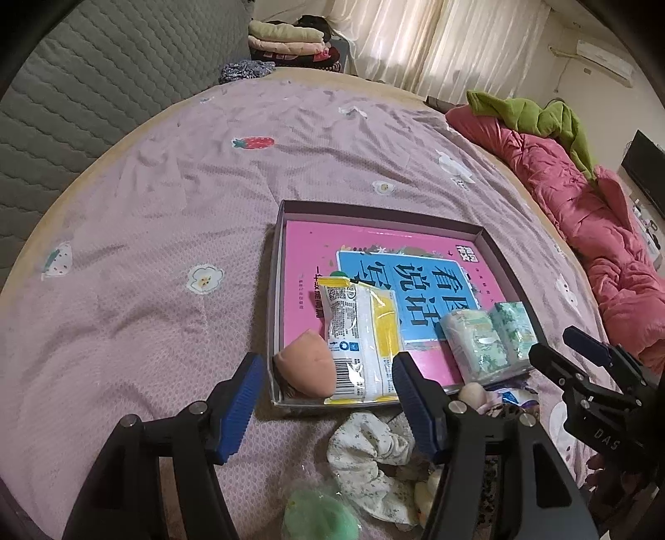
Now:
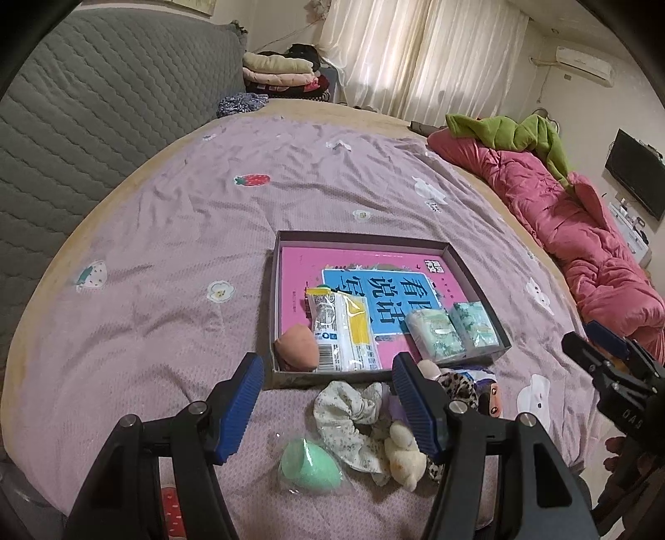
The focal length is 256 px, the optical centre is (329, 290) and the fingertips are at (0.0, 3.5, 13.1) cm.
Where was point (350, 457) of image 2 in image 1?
[371, 505]
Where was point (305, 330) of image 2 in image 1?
[317, 342]
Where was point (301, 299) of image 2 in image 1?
[310, 291]
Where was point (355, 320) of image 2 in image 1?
[383, 323]
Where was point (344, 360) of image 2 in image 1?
[368, 380]
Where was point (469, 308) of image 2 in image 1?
[512, 310]
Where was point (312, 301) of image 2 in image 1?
[325, 295]
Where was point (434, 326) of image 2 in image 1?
[477, 334]
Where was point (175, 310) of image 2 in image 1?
[146, 304]
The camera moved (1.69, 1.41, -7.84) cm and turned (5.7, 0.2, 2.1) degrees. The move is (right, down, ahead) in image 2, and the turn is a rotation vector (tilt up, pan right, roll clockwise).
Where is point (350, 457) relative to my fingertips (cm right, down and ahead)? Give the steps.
Same point in image 1: (371, 505)
Lens distortion: too large to triangulate
Depth by eye ≈ 19.7 cm
Right of the camera ≈ 1.9 cm
Down from the camera ≈ 15.2 cm
From the fingertips = (right, down, depth) − fingertips = (1.9, 15.2, 19.7) − (0.0, 3.5, 13.1) = (1.9, 11.7, 6.6) cm
Between the fingers? no
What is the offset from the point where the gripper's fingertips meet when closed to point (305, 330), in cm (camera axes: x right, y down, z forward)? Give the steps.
Same point in image 1: (317, 342)
Lens distortion: small
With the camera's turn undone = (317, 342) rotated by (-5.7, -0.2, -2.1) degrees = (318, 370)
Shift in y = 370 − 330 = 40 px
Pixels from centre = 370 − 290 = 80 px
Depth = (focal length × move down − pixels from centre × move ahead) / shift = (256 × 1.41 − 80 × (-7.84)) / 40 = (360.96 − (-627.2)) / 40 = 988.16 / 40 = 24.7 cm
Right of the camera = (x − centre x) × depth / focal length = (305 − 329) × 24.7 / 256 = -2.3 cm
Down from the camera = (y − centre y) × depth / focal length = (330 − 290) × 24.7 / 256 = 3.9 cm
From the fingertips = (right, down, depth) − fingertips = (-2.3, 3.9, 24.7) − (0.0, 3.5, 13.1) = (-2.3, 0.4, 11.6) cm
Between the fingers? no
